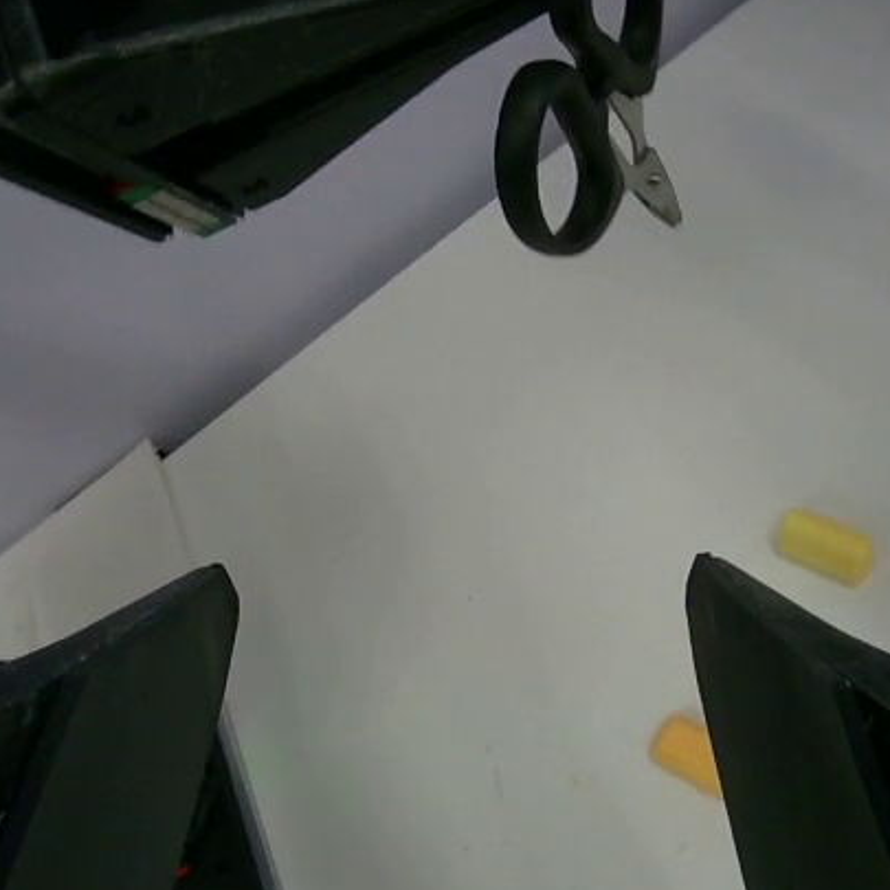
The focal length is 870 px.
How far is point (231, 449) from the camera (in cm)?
62.6
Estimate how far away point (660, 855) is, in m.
0.372
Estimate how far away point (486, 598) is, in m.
0.472
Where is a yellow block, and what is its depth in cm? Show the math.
Location: (816, 541)
Endpoints: (782, 528), (874, 565)
Span in the image = sqrt((874 - 782)^2 + (565 - 528)^2) = 99 px
Physical span ≈ 4.2 cm
Depth = focal length * physical span / span in the image = 870 * 4.2 / 99 = 36.9 cm
